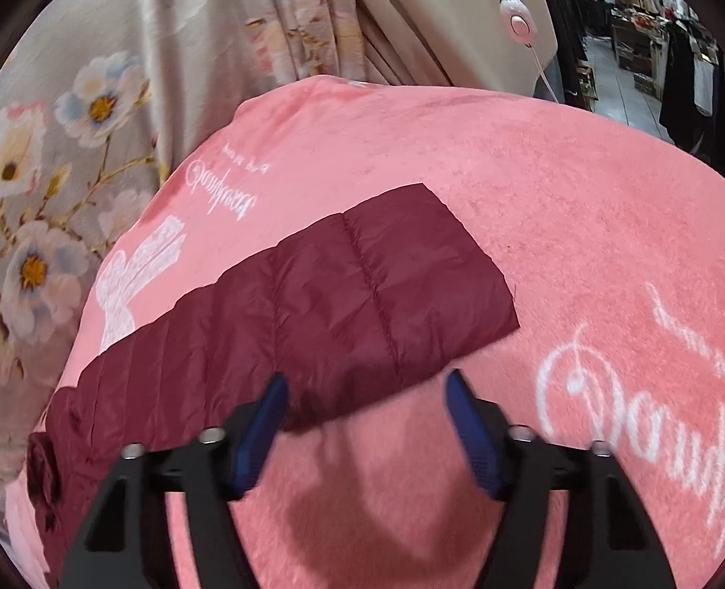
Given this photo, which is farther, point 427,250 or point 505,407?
point 427,250

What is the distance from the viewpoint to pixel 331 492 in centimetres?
11.8

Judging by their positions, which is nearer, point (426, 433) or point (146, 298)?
point (426, 433)

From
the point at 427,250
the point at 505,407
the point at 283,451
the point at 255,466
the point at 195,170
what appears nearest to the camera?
the point at 255,466

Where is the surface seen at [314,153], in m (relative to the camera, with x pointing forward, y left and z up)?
(0.320, 0.058, 0.169)

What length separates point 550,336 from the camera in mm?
121

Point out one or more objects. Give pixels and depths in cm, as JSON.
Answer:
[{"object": "sleeve", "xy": [389, 288], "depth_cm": 15.8}]

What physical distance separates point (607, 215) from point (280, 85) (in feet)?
1.990

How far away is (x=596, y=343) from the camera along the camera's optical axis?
0.108m

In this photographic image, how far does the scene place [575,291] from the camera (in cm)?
12.7

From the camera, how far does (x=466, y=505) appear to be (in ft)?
0.315

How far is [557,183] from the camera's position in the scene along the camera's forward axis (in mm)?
173

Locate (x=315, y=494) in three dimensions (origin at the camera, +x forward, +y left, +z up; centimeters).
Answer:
(11.9, 2.4, -9.9)

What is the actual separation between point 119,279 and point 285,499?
1.476ft

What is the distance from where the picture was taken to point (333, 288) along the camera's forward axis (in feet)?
0.569

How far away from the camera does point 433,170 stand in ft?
0.741

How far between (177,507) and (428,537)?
170 mm

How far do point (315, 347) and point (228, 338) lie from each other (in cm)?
7.2
